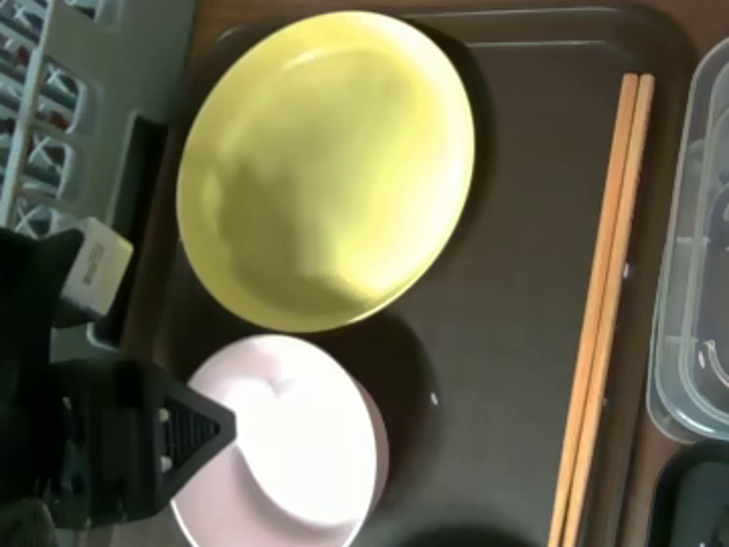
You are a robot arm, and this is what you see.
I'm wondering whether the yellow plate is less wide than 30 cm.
yes

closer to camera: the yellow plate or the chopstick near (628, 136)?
chopstick

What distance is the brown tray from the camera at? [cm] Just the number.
33.6

